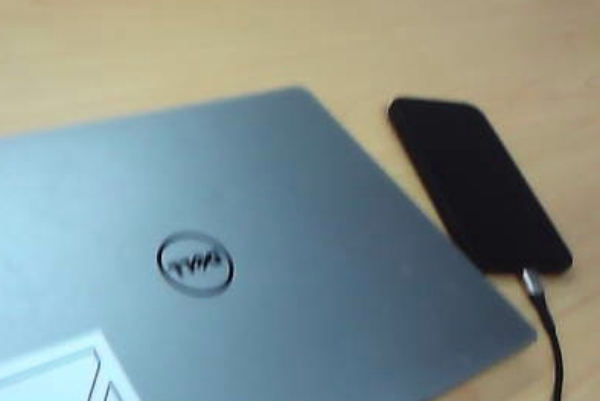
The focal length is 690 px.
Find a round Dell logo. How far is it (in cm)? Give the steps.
Position in the image: (194, 259)
Opposite edges: (160, 246), (231, 282)
Size in the image = √((231 - 160)² + (282 - 246)²) = 80 px
Real size ≈ 4.0 cm
Distance = focal length × real size / size in the image = 690 × 4.0 / 80 = 34.5 cm
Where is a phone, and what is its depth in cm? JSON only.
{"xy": [485, 202], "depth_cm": 46.7}
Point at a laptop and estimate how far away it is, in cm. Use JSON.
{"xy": [160, 308], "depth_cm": 32.6}
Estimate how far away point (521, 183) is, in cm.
49.2
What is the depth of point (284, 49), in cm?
54.8
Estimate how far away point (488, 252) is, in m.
0.434
